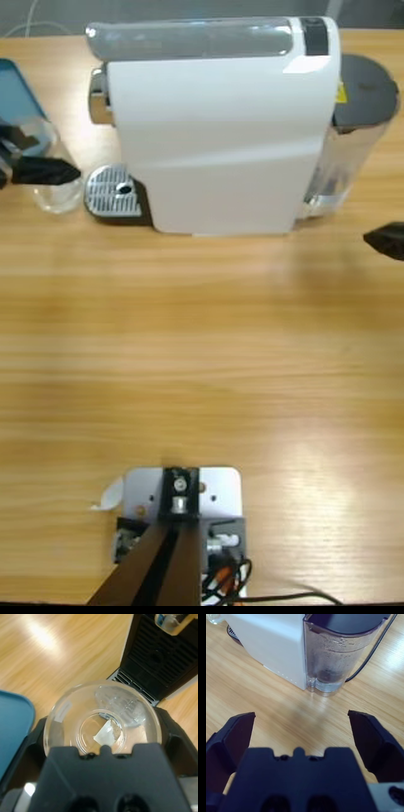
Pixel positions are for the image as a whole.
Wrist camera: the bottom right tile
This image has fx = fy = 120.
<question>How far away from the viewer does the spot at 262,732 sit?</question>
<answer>10.5 inches</answer>
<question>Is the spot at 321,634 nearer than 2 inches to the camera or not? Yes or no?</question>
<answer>no</answer>
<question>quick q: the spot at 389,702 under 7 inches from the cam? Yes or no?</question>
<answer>no</answer>
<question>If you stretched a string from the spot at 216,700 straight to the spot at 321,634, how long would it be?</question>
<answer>11.2 inches</answer>
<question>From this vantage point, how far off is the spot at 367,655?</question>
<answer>11.9 inches</answer>
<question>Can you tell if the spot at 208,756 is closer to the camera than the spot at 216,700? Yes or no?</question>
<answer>yes</answer>
